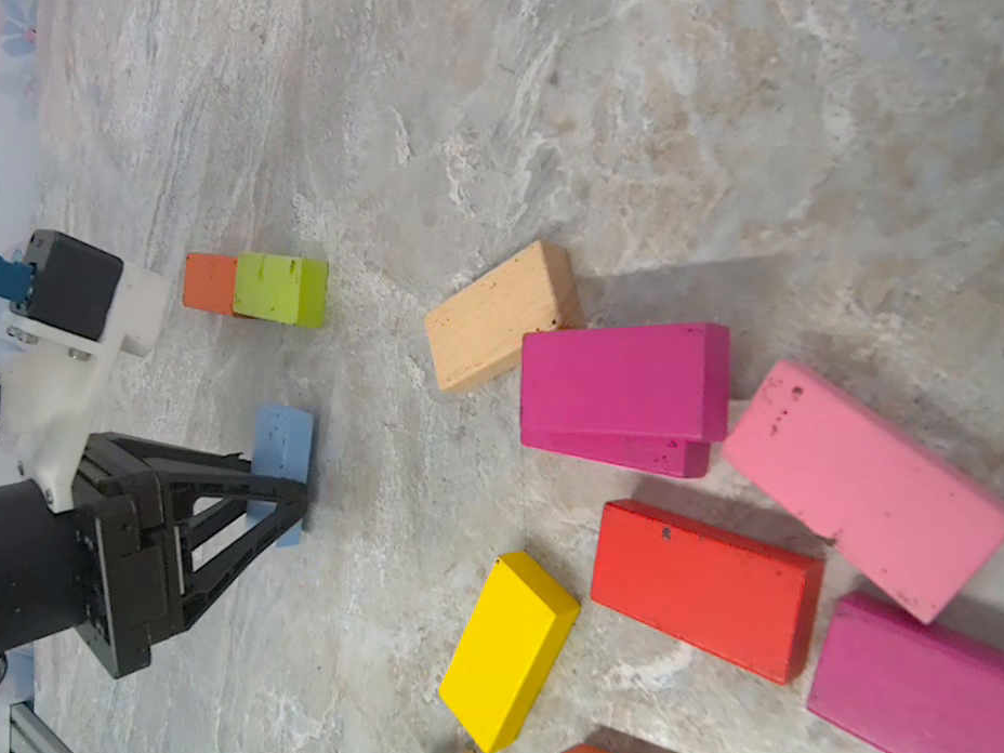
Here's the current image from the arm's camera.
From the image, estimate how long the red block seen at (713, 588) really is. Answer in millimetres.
around 62 millimetres
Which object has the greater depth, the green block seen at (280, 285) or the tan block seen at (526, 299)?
the green block
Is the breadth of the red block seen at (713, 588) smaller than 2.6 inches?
yes
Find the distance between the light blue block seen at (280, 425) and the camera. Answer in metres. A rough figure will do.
around 0.36 metres
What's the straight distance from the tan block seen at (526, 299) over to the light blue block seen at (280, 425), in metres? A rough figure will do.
around 0.16 metres
